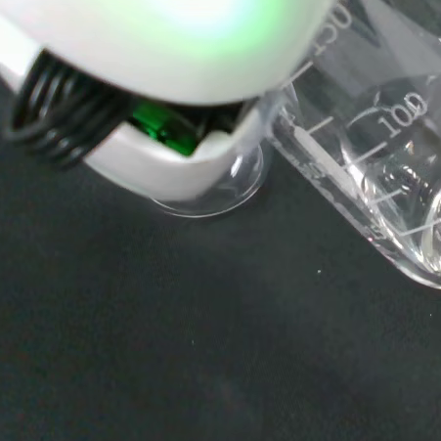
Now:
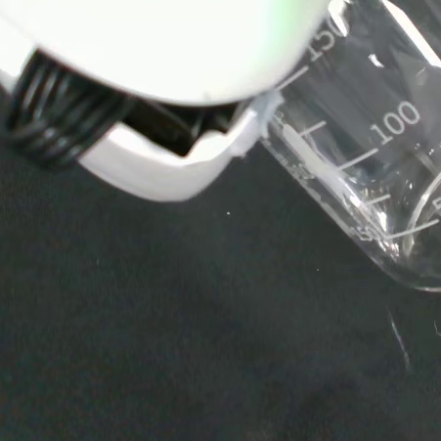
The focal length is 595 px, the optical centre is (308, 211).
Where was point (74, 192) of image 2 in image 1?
[154, 286]
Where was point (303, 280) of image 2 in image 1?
[403, 340]
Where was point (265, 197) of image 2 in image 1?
[343, 258]
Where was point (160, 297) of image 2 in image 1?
[249, 380]
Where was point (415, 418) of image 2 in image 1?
out of view
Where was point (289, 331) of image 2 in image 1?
[398, 401]
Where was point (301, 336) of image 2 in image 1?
[414, 405]
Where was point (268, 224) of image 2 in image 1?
[352, 286]
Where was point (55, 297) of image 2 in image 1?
[143, 394]
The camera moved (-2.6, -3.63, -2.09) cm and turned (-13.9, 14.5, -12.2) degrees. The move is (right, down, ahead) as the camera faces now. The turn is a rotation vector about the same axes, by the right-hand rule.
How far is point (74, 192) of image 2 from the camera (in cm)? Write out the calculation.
Match in image 1: (154, 286)
Lens distortion: small
Without the rotation = (154, 286) rotated by (13.9, -14.5, 12.2) degrees = (-21, 86)
Shift in y = 86 - 192 = -106 px
Pixels from centre = 86 - 211 = -125 px
Depth = (focal length * move down - pixels from centre * move ahead) / shift = (595 * (-3.63) - (-125) * (-2.09)) / (-106) = (-2159.85 - 261.25) / (-106) = -2421.1 / (-106) = 22.8 cm
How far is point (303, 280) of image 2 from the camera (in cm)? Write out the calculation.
Match in image 1: (403, 340)
Lens distortion: small
Without the rotation = (403, 340) rotated by (13.9, -14.5, 12.2) degrees = (238, 194)
Shift in y = 194 - 280 = -86 px
Pixels from centre = 194 - 211 = -17 px
Depth = (focal length * move down - pixels from centre * move ahead) / shift = (595 * (-3.63) - (-17) * (-2.09)) / (-86) = (-2159.85 - 35.53) / (-86) = -2195.38 / (-86) = 25.5 cm
